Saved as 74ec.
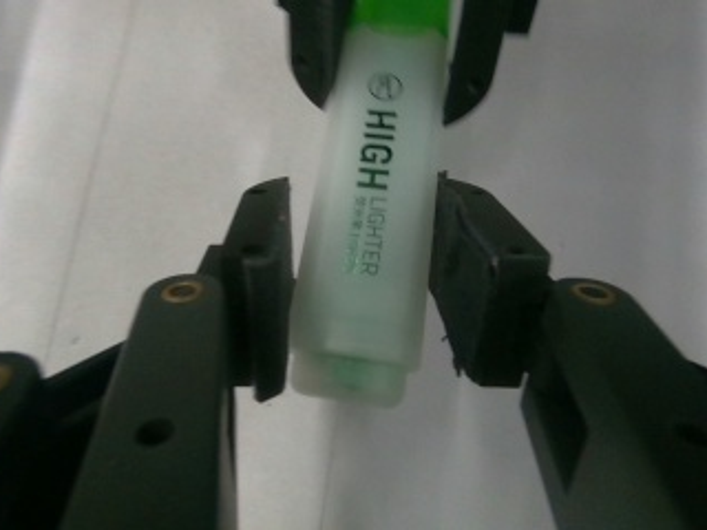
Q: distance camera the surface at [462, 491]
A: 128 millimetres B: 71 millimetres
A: A: 128 millimetres
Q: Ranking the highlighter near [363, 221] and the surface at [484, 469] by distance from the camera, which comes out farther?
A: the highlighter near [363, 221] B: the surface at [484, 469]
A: B: the surface at [484, 469]
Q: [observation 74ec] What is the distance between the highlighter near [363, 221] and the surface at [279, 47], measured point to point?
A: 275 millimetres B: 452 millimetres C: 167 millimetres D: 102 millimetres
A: D: 102 millimetres
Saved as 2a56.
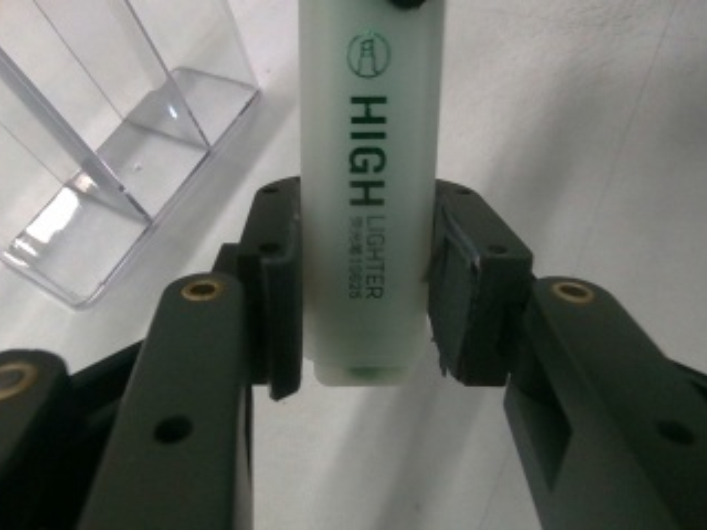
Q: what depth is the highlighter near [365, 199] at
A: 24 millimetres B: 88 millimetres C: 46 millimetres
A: B: 88 millimetres
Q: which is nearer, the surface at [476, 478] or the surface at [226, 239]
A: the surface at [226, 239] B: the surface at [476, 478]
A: B: the surface at [476, 478]
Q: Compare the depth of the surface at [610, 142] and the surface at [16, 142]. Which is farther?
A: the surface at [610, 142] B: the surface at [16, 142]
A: A: the surface at [610, 142]
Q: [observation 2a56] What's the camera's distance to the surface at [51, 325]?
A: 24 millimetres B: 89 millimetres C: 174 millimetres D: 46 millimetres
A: C: 174 millimetres
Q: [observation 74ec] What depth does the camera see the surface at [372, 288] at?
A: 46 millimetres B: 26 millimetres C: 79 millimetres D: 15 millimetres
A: C: 79 millimetres
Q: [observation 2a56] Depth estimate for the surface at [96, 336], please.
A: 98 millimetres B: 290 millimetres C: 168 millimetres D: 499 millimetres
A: C: 168 millimetres
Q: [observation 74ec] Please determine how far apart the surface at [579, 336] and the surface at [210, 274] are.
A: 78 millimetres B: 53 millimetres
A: B: 53 millimetres
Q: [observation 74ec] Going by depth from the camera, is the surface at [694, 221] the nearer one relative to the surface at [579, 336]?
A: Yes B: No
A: B: No
